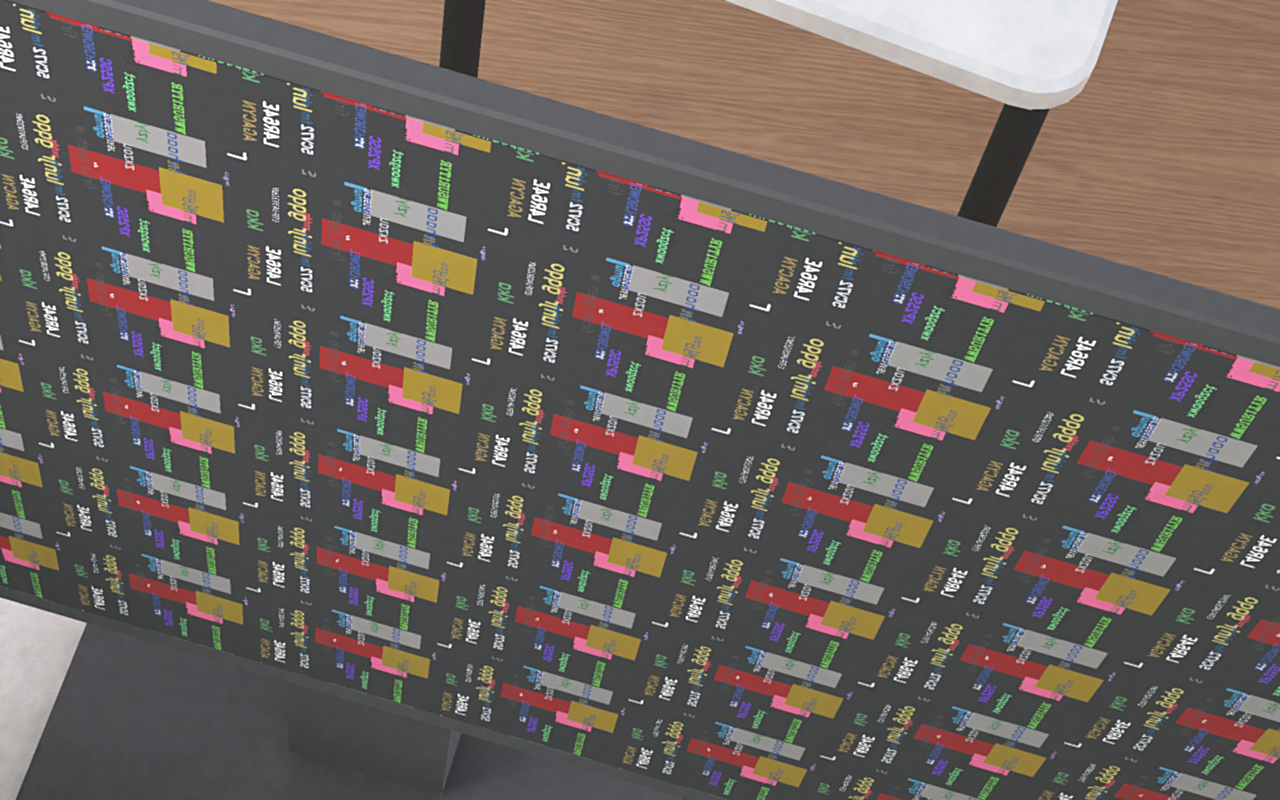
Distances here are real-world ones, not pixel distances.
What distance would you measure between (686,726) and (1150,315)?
0.28m

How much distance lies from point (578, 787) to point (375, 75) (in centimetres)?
43.8

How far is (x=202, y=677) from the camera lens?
911 mm

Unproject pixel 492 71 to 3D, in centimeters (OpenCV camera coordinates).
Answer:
(-12.1, -26.8, 213.3)

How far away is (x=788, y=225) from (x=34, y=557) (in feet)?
1.12

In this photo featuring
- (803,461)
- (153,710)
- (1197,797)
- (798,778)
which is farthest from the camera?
(153,710)

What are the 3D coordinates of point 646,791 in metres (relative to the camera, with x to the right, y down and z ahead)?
(0.002, 0.137, 0.910)

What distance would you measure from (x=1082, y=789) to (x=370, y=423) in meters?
0.23

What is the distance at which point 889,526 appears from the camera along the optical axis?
0.62m

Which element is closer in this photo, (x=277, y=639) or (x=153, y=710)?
(x=277, y=639)

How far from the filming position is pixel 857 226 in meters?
0.52

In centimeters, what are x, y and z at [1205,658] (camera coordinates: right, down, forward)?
(13.8, 6.3, 63.9)

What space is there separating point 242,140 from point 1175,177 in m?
1.70

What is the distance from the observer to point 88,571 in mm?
780

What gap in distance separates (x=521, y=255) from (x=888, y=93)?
164.0cm

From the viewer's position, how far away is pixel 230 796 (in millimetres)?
892

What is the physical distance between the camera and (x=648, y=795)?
909 mm

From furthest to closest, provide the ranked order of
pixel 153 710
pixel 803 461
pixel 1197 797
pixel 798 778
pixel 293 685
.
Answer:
pixel 153 710
pixel 293 685
pixel 798 778
pixel 1197 797
pixel 803 461

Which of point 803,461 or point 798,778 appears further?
point 798,778

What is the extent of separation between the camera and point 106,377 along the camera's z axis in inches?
26.13

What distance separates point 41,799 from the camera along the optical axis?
0.88 metres

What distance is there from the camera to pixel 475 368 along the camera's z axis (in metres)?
0.61
